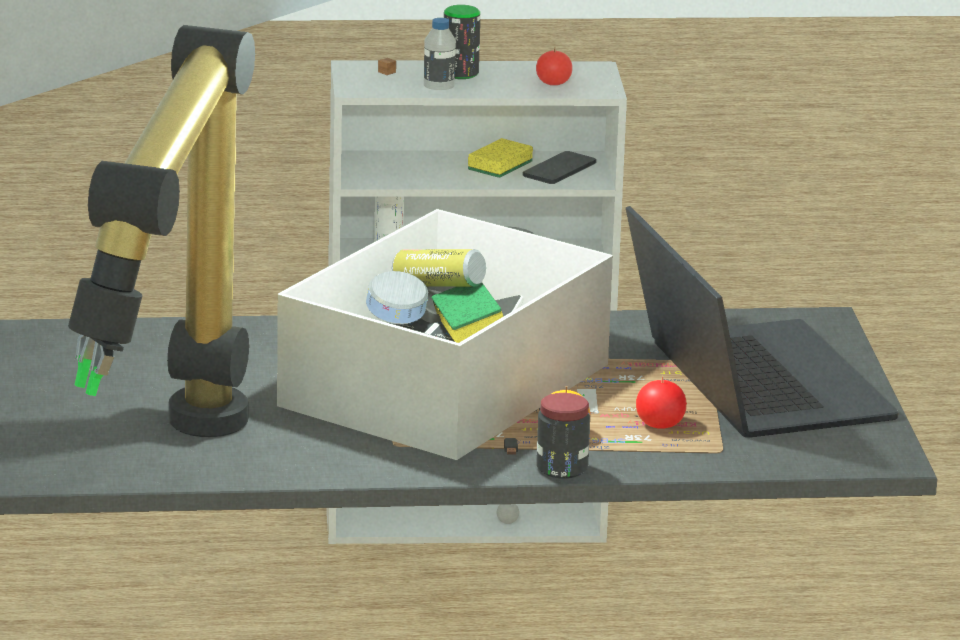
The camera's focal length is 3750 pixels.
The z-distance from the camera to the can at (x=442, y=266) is 5.29 m.
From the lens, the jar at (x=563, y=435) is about 5.03 m away.
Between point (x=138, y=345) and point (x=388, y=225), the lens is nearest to point (x=138, y=345).
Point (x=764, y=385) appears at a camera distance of 5.33 m.
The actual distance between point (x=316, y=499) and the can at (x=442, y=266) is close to 0.45 m.
